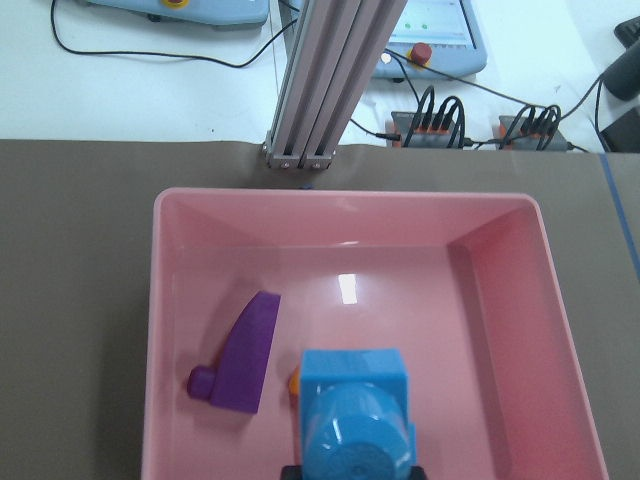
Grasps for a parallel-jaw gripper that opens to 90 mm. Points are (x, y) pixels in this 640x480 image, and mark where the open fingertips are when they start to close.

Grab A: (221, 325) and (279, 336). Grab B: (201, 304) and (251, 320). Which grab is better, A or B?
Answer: A

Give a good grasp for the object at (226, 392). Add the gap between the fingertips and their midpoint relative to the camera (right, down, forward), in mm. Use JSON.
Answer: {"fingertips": [[212, 344], [278, 358]], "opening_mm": 59, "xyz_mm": [-65, 94, 404]}

